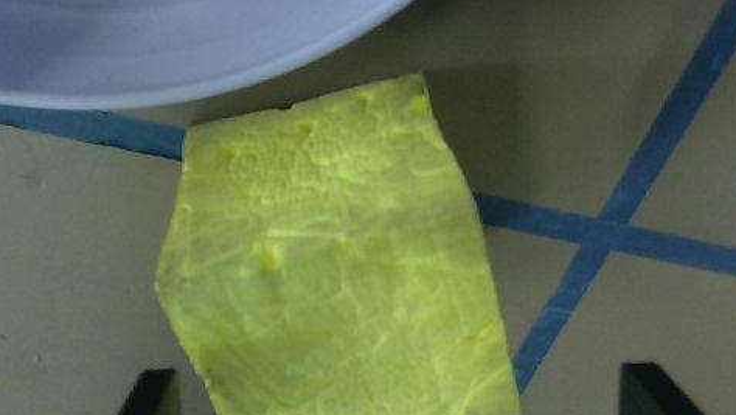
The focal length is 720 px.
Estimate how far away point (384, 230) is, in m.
0.13
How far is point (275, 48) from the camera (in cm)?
14.5
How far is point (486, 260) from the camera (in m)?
0.14
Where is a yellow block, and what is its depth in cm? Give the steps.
Pixel: (328, 292)
Endpoints: (169, 312), (484, 242)
Size in pixels = √((484 − 169)² + (312 − 242)²) = 323 px
Actual size ≈ 6.0 cm
Distance = focal length × actual size / size in pixels = 720 × 6.0 / 323 = 13.4 cm
